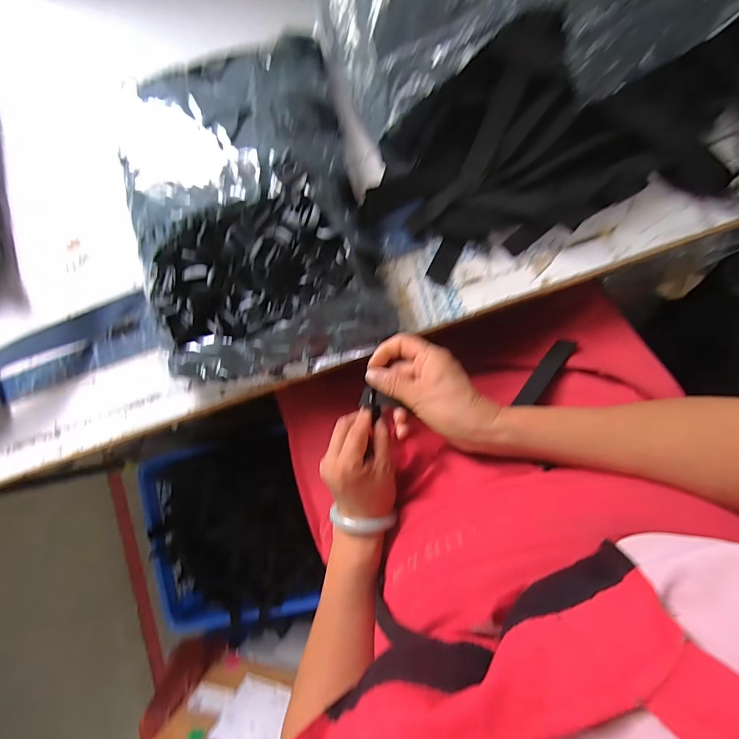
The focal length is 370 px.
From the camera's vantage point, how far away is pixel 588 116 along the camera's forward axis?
370mm

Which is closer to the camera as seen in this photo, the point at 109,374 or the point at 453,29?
the point at 453,29

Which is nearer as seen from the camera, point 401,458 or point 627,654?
point 627,654

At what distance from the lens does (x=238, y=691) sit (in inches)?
28.21

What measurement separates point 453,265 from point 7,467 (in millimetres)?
605

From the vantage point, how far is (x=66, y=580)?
161.2 cm

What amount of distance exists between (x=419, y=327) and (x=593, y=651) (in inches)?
11.99

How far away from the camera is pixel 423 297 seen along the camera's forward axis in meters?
0.42

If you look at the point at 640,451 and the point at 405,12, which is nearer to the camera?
the point at 640,451

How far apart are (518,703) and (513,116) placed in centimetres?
46.1

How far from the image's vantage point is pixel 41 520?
59.76 inches

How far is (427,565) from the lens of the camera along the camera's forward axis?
309 mm

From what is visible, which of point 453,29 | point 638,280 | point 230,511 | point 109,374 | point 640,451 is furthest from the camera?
point 230,511

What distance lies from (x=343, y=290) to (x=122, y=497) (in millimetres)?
1233

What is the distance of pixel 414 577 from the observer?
31.2 cm

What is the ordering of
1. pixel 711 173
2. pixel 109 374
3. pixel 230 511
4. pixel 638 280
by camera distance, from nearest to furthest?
pixel 711 173 → pixel 109 374 → pixel 638 280 → pixel 230 511

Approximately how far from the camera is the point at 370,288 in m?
0.38

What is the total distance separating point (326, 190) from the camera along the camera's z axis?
38.8cm

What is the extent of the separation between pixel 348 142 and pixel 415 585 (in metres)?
0.47

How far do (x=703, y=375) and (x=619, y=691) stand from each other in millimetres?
754

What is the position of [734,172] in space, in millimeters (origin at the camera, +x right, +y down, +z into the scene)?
(347, -187, 353)

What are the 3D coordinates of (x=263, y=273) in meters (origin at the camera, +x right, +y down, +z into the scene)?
(-0.115, -0.104, 0.403)

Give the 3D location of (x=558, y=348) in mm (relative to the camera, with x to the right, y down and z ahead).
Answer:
(218, -24, 430)
